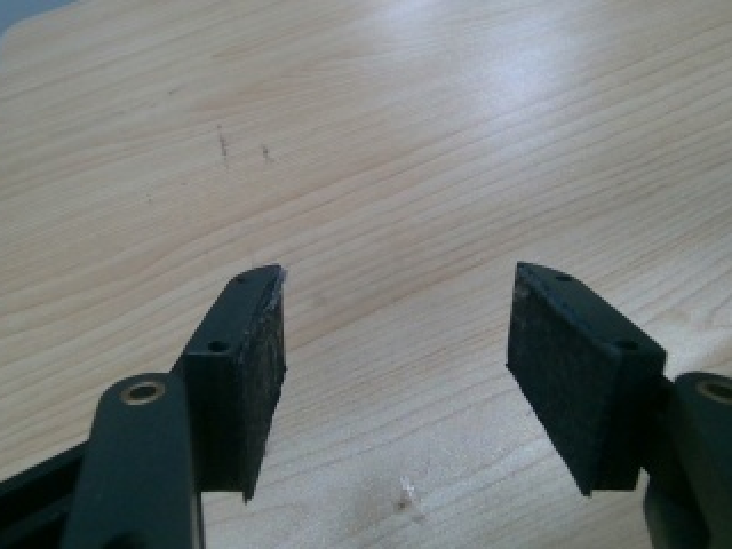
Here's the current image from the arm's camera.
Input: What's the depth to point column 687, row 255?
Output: From the lens, point column 687, row 255 is about 0.185 meters away.
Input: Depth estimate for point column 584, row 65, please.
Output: In this image, the depth of point column 584, row 65 is roughly 0.261 meters.
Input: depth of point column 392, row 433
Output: Seen from the camera, point column 392, row 433 lies at a depth of 0.161 meters.
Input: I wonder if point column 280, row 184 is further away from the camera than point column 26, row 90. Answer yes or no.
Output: No
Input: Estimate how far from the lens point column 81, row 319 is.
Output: The estimated depth of point column 81, row 319 from the camera is 0.207 meters.
